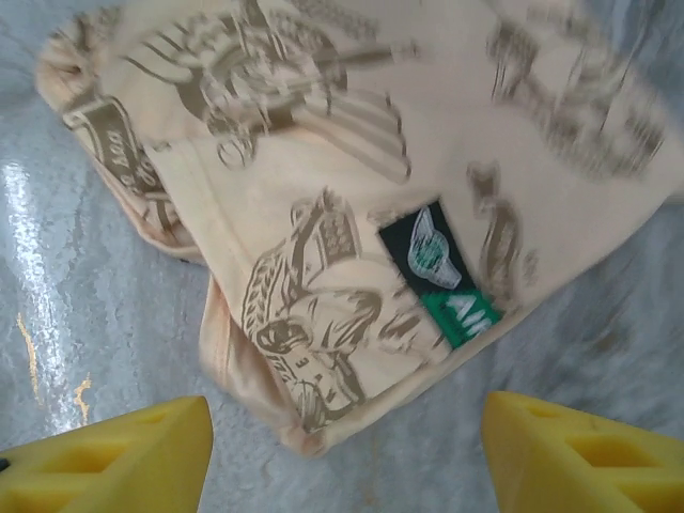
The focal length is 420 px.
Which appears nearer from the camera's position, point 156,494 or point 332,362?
point 156,494

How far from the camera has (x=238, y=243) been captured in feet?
0.60

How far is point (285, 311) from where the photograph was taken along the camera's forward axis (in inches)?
7.08

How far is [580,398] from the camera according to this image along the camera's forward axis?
0.750 feet

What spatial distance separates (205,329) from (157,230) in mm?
54

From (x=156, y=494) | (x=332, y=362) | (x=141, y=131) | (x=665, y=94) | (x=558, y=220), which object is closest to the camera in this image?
(x=156, y=494)

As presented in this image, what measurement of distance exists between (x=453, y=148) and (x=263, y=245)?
105 mm

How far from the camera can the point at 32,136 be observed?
7.73 inches

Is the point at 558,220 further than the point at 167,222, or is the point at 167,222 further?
the point at 558,220

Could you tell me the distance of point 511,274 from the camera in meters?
0.21

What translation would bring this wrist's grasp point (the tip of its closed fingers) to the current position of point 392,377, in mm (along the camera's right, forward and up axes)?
(21, 91, -18)

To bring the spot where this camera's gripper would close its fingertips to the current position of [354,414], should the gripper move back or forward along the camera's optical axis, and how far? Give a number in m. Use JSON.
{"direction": "forward", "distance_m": 0.085}

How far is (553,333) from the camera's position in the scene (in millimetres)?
233

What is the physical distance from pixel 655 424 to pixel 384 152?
0.22 m

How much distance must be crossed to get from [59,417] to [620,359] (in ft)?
0.94

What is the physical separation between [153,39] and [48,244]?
0.355 ft

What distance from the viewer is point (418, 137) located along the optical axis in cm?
19.9

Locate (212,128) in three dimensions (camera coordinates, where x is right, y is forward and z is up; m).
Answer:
(-0.061, 0.194, 0.060)

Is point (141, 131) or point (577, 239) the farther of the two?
point (577, 239)

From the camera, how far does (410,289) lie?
0.20 meters

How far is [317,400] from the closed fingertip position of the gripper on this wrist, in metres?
0.08

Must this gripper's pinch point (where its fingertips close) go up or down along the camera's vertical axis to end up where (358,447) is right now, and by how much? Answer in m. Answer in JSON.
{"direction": "down", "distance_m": 0.055}

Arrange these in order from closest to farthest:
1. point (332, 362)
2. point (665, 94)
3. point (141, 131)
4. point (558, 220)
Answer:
point (332, 362) → point (141, 131) → point (558, 220) → point (665, 94)

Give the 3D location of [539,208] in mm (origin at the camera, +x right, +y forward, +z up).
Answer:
(105, 224, 26)

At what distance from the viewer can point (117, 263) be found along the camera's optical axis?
19.2 cm

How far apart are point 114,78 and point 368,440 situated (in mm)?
208

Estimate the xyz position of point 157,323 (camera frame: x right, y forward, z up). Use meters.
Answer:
(-0.085, 0.191, -0.030)
